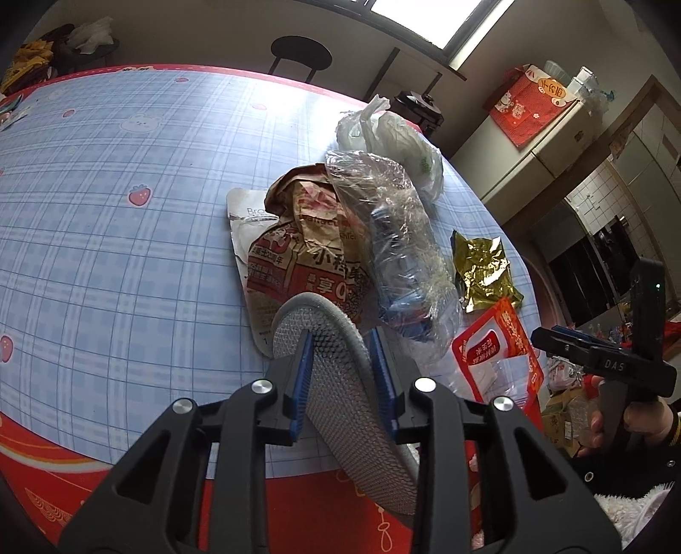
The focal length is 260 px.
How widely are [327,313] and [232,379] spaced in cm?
10.4

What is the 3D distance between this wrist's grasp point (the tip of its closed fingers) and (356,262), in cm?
6.0

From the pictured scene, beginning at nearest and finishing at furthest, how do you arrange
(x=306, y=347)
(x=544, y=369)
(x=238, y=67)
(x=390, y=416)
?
(x=390, y=416) → (x=306, y=347) → (x=544, y=369) → (x=238, y=67)

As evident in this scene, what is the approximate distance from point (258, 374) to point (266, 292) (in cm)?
6.0

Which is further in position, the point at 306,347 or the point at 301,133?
the point at 301,133

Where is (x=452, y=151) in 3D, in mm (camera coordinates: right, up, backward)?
(885, 960, -1782)

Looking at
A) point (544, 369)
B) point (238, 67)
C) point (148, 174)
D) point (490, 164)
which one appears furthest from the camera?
point (490, 164)

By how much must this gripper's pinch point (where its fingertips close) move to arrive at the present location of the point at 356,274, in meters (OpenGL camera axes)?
(0.011, 0.034, -0.041)

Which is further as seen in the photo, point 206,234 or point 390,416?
point 206,234

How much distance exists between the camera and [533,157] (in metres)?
1.119

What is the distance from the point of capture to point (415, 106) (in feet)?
3.395

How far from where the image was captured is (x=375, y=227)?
17.6 cm

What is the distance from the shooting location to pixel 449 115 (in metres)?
1.470

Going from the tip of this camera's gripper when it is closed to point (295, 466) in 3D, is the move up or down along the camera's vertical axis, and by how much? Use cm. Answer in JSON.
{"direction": "down", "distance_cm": 10.2}

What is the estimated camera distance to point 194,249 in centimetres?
19.6

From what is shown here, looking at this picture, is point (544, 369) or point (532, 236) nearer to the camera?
point (544, 369)

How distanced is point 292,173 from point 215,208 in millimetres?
92

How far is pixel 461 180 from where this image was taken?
473 mm

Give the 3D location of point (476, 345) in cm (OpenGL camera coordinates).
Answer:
(12.6, -6.7, -21.5)

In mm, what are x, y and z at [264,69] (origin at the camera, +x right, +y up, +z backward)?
(-376, 1006, -967)

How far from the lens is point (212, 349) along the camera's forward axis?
0.546 feet

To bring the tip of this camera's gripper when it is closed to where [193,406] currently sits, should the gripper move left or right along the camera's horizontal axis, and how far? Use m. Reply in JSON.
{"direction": "left", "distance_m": 0.043}

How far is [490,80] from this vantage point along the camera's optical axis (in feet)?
3.908

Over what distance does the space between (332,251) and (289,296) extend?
0.038 m

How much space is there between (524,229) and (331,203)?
7.741 ft

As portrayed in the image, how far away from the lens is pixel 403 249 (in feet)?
0.590

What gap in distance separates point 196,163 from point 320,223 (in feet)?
0.612
